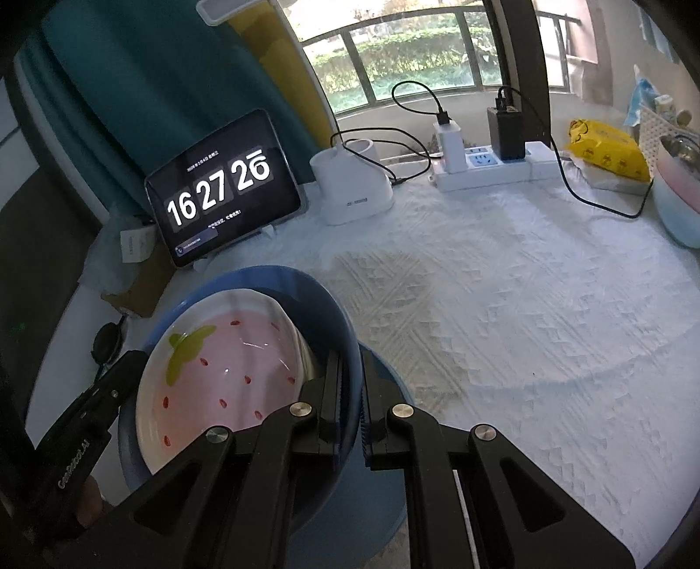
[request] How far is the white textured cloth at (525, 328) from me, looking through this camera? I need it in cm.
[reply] 17.7 cm
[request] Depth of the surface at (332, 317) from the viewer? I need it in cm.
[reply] 12.7 cm
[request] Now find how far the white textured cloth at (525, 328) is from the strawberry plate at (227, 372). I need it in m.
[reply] 0.220 m
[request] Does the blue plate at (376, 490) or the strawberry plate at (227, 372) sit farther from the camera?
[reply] The strawberry plate
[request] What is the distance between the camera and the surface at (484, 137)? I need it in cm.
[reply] 137.0 cm
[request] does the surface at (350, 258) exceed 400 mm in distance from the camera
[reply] No
